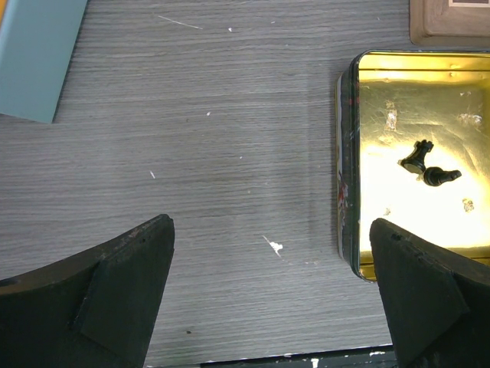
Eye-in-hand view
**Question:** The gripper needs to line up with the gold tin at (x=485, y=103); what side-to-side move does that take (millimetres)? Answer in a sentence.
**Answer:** It comes to 190 millimeters right.

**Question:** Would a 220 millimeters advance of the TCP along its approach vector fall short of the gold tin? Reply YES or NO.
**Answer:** NO

